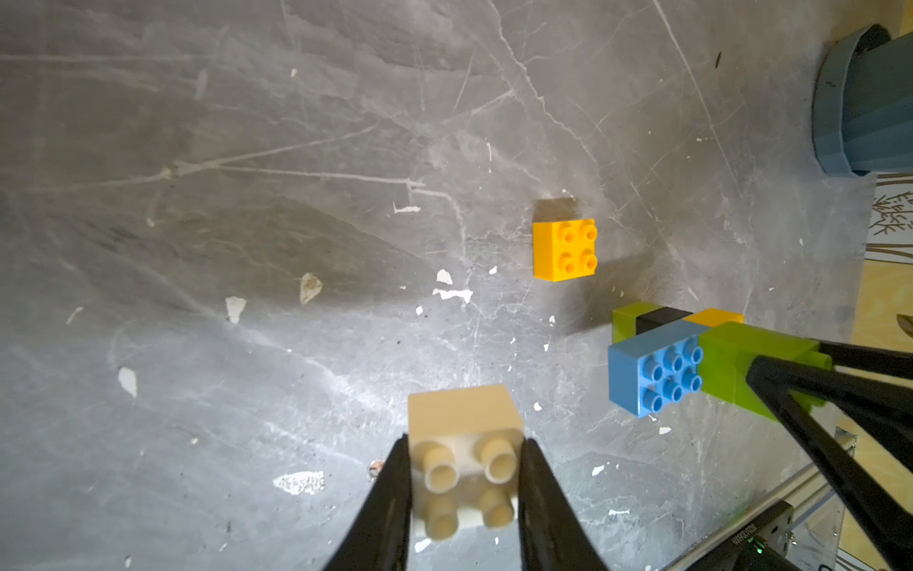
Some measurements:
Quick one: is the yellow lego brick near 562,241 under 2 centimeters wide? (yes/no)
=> No
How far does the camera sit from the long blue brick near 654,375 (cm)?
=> 17.4
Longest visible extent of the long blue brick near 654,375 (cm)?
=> 5.6
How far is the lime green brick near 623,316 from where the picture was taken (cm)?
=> 22.4
